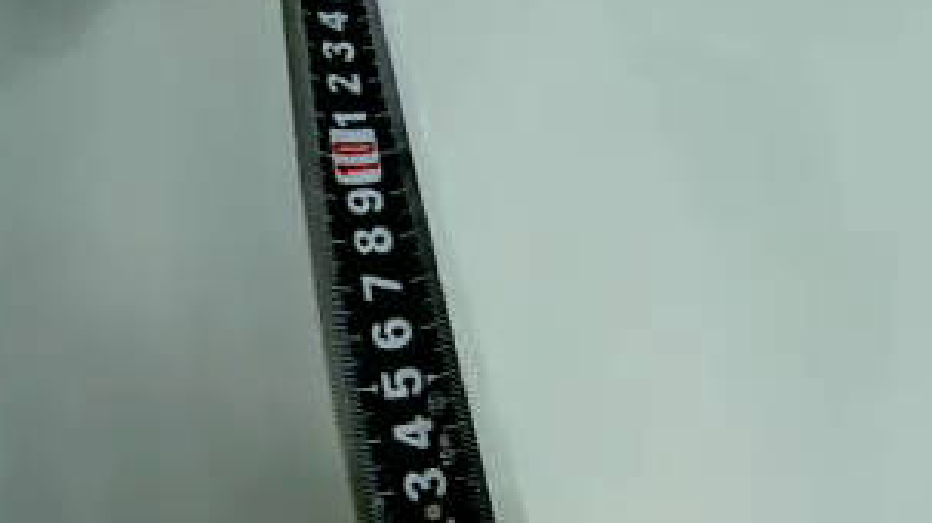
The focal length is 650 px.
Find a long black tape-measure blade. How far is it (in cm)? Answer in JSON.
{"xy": [398, 376], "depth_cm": 11.8}
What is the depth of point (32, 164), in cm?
15.2
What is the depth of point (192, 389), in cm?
13.8
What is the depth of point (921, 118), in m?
0.163
